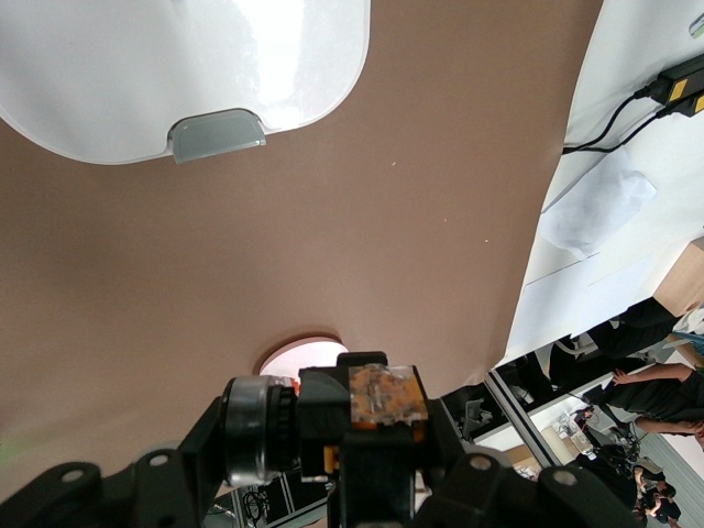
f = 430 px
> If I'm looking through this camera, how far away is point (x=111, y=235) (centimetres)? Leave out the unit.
48.8
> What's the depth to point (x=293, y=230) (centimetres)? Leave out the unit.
58.7
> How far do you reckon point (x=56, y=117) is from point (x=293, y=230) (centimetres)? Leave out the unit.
35.0
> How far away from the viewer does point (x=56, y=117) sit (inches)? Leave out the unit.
9.9
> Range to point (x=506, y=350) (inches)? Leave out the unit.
47.0
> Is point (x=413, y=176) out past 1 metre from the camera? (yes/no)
no
